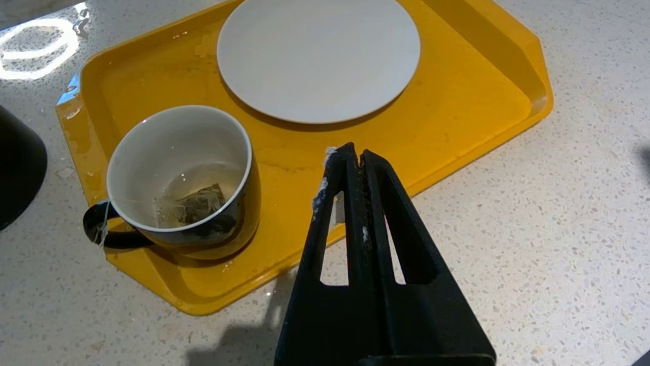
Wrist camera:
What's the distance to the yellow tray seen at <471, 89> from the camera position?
408 mm
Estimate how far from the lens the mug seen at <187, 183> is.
315 mm
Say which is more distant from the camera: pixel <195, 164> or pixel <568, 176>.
Pixel <568, 176>
